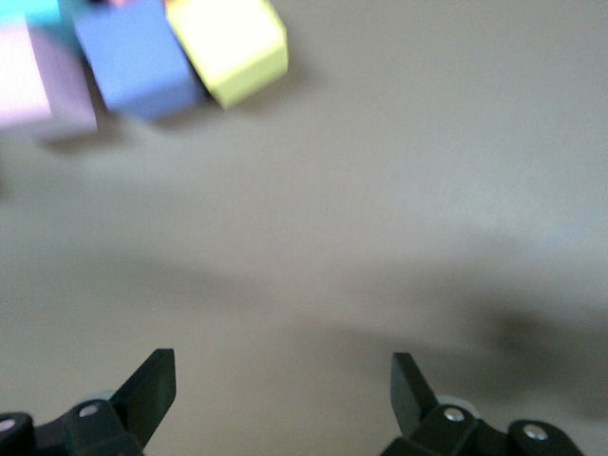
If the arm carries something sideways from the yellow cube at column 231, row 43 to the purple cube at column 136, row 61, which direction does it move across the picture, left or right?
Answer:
Left.
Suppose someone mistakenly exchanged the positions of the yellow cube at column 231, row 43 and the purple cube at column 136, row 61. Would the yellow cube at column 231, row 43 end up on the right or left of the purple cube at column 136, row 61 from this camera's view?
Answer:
Left.
